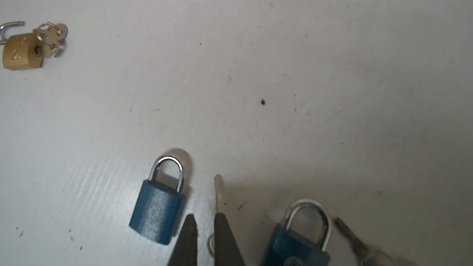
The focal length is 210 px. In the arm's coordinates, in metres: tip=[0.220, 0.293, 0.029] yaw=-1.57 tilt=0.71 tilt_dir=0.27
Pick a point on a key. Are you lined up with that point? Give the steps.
Key: pixel (217, 199)
Where the gripper would land if lowered straight down: (212, 212)
Error right in the image: about 0.004 m
Error up in the image: about 0.006 m
Image right, in the arm's axes = (cos(yaw), sin(yaw)) = (cos(-1.57), sin(-1.57)) = (0.001, -1.000)
Image up, in the arm's axes = (-sin(yaw), cos(yaw)) = (1.000, 0.001)
Move = error right * image right + error up * image up = 0.004 * (0.001, -1.000) + 0.006 * (1.000, 0.001) = (0.006, -0.004) m
Goal = tip + move = (0.220, 0.293) + (0.006, -0.004) = (0.226, 0.289) m
Length of the move = sqrt(0.006^2 + (-0.004)^2) = 0.007 m
Lined up (within 0.02 m)? 0.007 < 0.02, so yes
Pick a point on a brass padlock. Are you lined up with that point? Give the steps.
Brass padlock: pixel (23, 49)
Where the gripper would land if lowered straight down: (212, 212)
Error right in the image: about -0.135 m
Error up in the image: about 0.098 m
Image right, in the arm's axes = (cos(yaw), sin(yaw)) = (cos(-1.57), sin(-1.57)) = (0.001, -1.000)
Image up, in the arm's axes = (-sin(yaw), cos(yaw)) = (1.000, 0.001)
Move = error right * image right + error up * image up = -0.135 * (0.001, -1.000) + 0.098 * (1.000, 0.001) = (0.098, 0.135) m
Goal = tip + move = (0.220, 0.293) + (0.098, 0.135) = (0.318, 0.428) m
Length of the move = sqrt(0.098^2 + 0.135^2) = 0.167 m
Lined up (within 0.02 m)? 0.167 >= 0.02, so no
